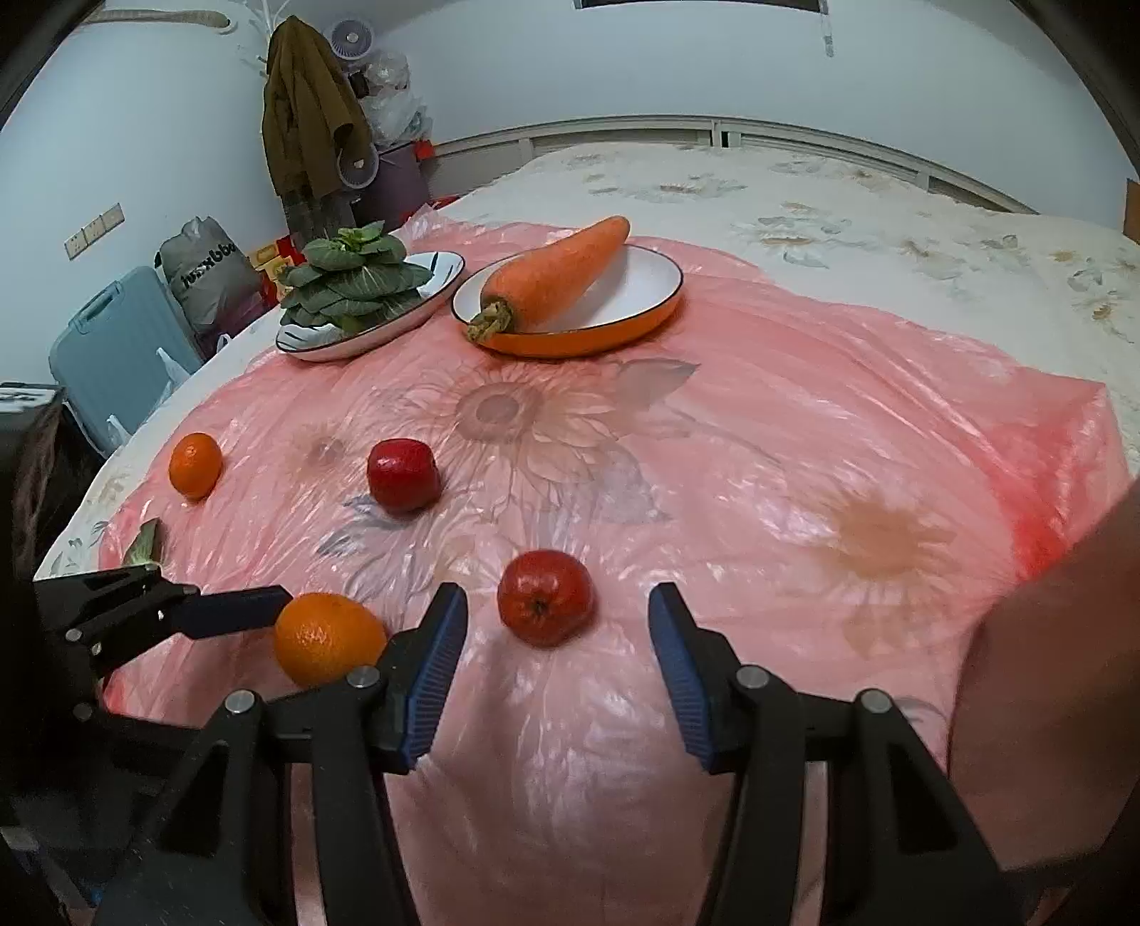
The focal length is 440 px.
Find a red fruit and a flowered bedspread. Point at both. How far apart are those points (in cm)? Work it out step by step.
Red fruit: pixel (546, 597), depth ≈ 13.4 cm
Flowered bedspread: pixel (856, 207), depth ≈ 47.2 cm
Difference across the image ≈ 66.2 cm
Depth difference = 47.2 - 13.4 = 33.8 cm
Straight-line distance = √(difference across the image² + depth difference²) = √(66.2² + 33.8²) = 74.3 cm
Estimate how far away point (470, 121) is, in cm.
144.5
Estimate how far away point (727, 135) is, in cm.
117.7
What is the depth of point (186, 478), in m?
0.210
